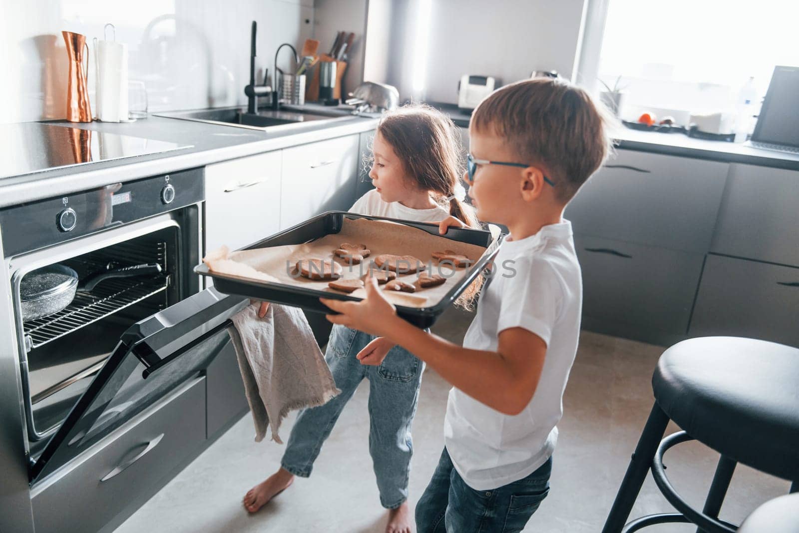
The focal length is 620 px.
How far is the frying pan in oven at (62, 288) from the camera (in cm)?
126.7
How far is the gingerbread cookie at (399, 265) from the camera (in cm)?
102.6
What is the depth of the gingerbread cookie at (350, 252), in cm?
106.7
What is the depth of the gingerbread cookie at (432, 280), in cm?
95.4
